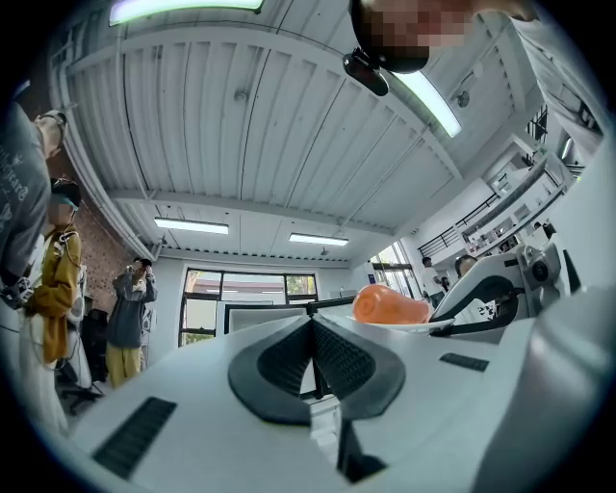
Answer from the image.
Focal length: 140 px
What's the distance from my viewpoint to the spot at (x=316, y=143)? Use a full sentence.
The spot at (x=316, y=143) has a depth from the camera of 1492 mm.
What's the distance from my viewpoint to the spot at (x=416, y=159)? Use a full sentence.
The spot at (x=416, y=159) has a depth from the camera of 1693 mm.
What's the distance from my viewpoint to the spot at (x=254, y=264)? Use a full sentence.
The spot at (x=254, y=264) has a depth from the camera of 3610 mm.
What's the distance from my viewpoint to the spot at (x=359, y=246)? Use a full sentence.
The spot at (x=359, y=246) has a depth from the camera of 3902 mm.
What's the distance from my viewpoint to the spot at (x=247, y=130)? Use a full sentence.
The spot at (x=247, y=130) has a depth from the camera of 1226 mm.
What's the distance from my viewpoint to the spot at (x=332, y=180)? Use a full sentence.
The spot at (x=332, y=180) has a depth from the camera of 1978 mm.
